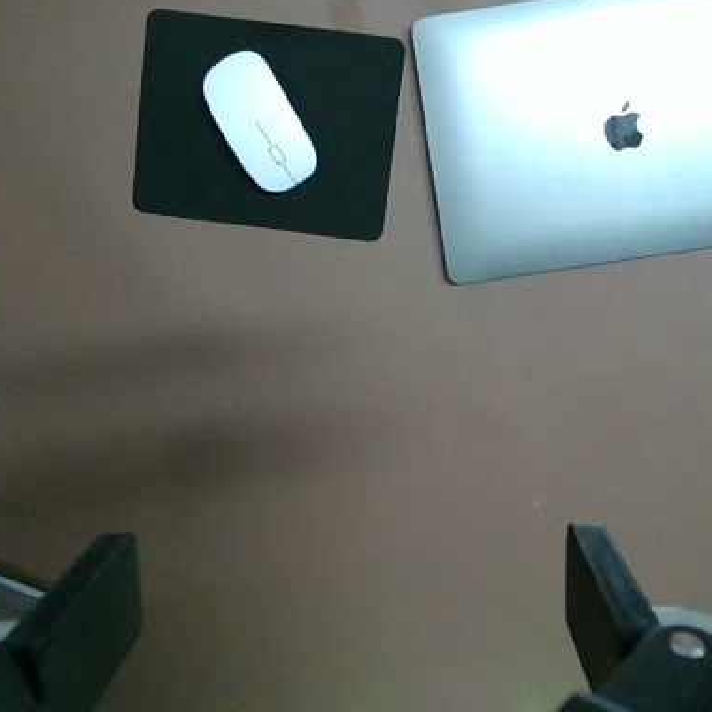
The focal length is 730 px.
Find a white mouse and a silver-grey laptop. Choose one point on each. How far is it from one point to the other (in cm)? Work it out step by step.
White mouse: at (256, 119), depth ≈ 56.6 cm
Silver-grey laptop: at (632, 121), depth ≈ 57.2 cm
Difference in the image plane ≈ 29.4 cm
Depth difference = 57.2 - 56.6 = 0.6 cm
Straight-line distance = sqrt(difference in the image plane^2 + depth difference^2) = sqrt(29.4^2 + 0.6^2) = 29.4 cm
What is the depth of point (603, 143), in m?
0.575
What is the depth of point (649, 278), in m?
0.595
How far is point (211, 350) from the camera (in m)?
0.612
